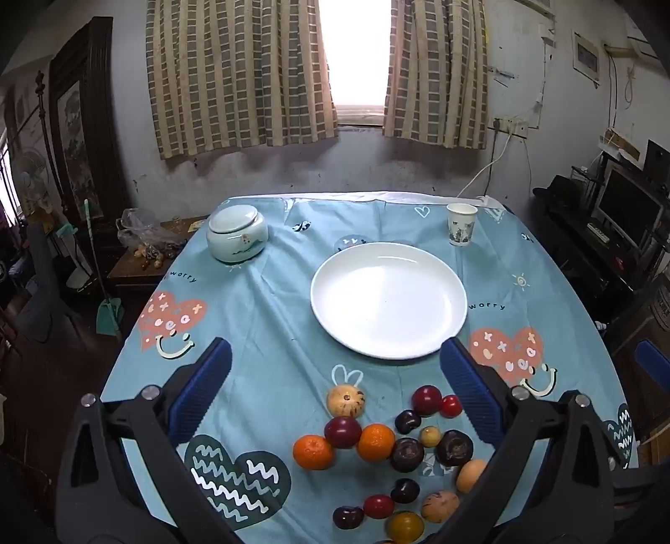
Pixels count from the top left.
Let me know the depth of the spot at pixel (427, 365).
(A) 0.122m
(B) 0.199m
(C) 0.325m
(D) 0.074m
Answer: C
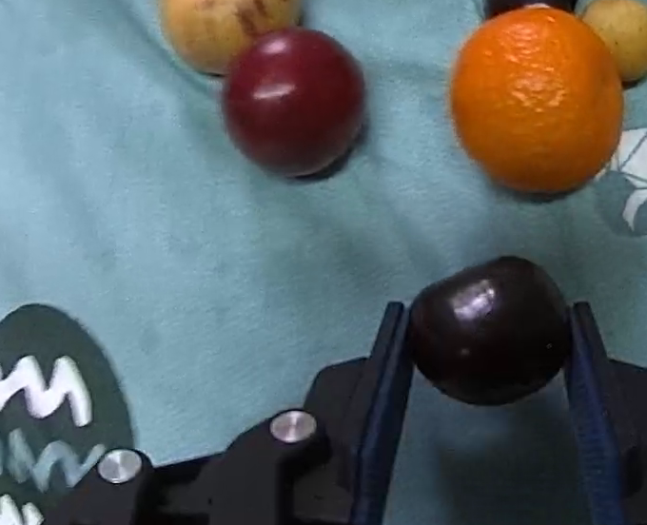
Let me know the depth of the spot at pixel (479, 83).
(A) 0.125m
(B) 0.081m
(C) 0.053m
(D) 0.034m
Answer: A
